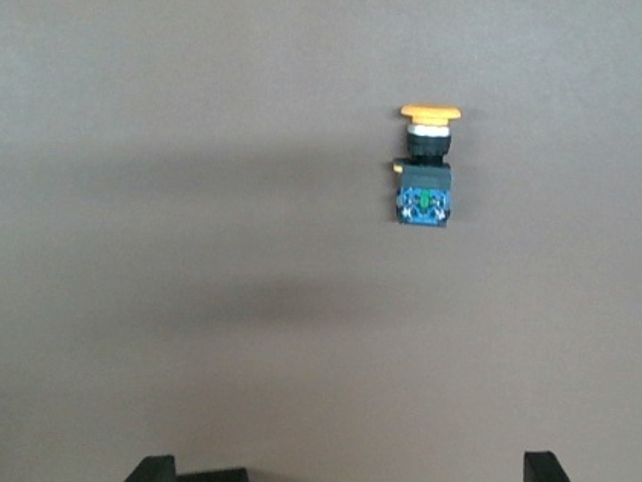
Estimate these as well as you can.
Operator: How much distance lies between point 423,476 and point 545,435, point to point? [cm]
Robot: ~10.2 centimeters
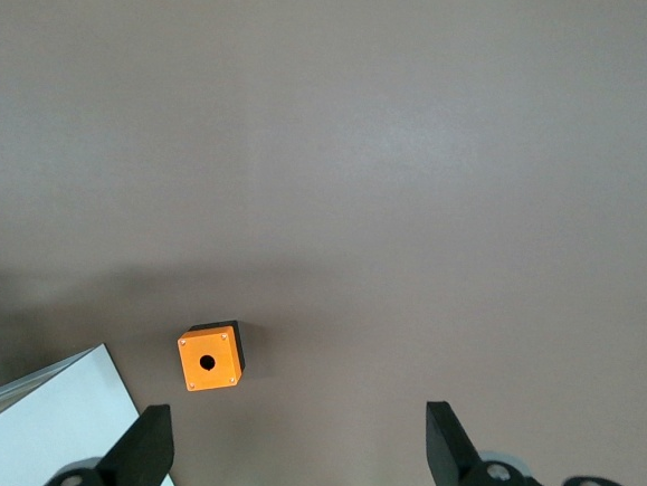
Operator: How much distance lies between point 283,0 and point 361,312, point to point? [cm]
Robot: ~45.5 centimeters
